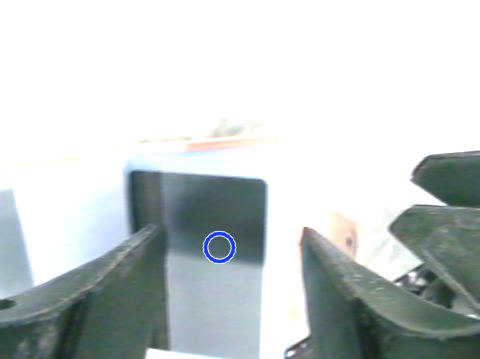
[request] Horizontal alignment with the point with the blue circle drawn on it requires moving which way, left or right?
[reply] Left.
